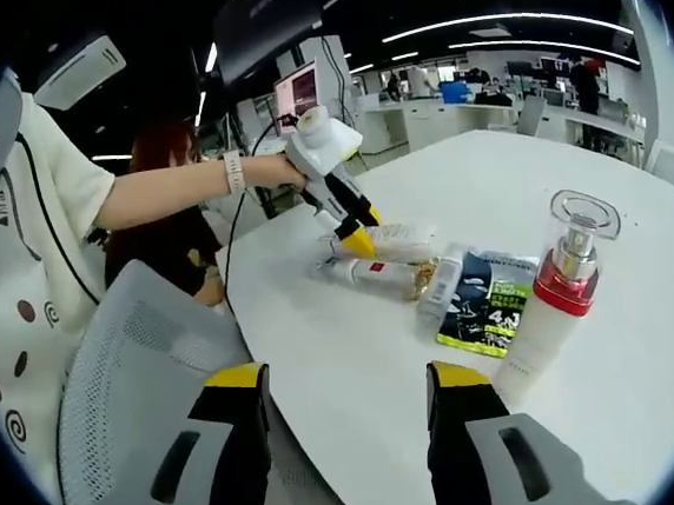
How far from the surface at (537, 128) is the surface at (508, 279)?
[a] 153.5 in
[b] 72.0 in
[b]
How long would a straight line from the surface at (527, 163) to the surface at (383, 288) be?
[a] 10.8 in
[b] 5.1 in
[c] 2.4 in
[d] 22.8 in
[d]
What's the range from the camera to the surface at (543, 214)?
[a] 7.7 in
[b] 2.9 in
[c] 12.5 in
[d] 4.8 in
[c]
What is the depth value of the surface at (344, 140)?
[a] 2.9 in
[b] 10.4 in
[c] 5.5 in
[b]
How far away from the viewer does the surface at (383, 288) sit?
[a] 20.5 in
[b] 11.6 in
[b]
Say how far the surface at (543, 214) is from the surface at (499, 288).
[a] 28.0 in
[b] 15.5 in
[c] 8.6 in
[c]
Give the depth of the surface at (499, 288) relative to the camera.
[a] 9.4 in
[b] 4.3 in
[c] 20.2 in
[a]
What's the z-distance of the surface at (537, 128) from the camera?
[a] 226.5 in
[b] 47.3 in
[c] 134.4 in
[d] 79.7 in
[b]
